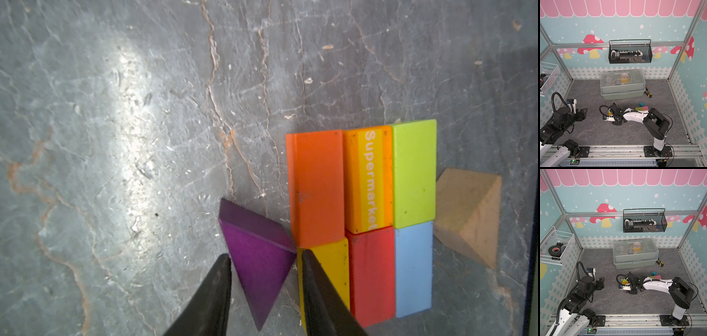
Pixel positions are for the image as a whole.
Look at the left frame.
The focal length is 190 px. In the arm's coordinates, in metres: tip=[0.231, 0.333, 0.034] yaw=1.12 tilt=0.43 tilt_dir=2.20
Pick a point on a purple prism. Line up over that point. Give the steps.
Purple prism: pixel (256, 262)
Where the gripper would land: (265, 270)
Offset right in the picture ≈ -0.007 m
Offset up in the picture ≈ 0.009 m
Picture right, in the arm's axes = (cos(yaw), sin(yaw)) = (cos(1.12), sin(1.12)) = (0.436, 0.900)
Picture up, in the arm's axes = (-sin(yaw), cos(yaw)) = (-0.900, 0.436)
Move = offset right * picture right + offset up * picture up = -0.007 * (0.436, 0.900) + 0.009 * (-0.900, 0.436) = (-0.011, -0.002) m
Goal = tip + move = (0.231, 0.333) + (-0.011, -0.002) = (0.220, 0.331) m
Length of the move = sqrt((-0.011)^2 + (-0.002)^2) = 0.011 m
Lined up before moving (within 0.02 m)? 0.011 < 0.02, so yes
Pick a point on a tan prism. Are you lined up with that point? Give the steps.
Tan prism: pixel (466, 215)
Where the gripper would land: (265, 270)
Offset right in the picture ≈ 0.118 m
Offset up in the picture ≈ 0.020 m
Picture right, in the arm's axes = (cos(yaw), sin(yaw)) = (cos(1.12), sin(1.12)) = (0.436, 0.900)
Picture up, in the arm's axes = (-sin(yaw), cos(yaw)) = (-0.900, 0.436)
Move = offset right * picture right + offset up * picture up = 0.118 * (0.436, 0.900) + 0.020 * (-0.900, 0.436) = (0.033, 0.115) m
Goal = tip + move = (0.231, 0.333) + (0.033, 0.115) = (0.264, 0.448) m
Length of the move = sqrt(0.033^2 + 0.115^2) = 0.120 m
Lined up (within 0.02 m)? 0.120 >= 0.02, so no
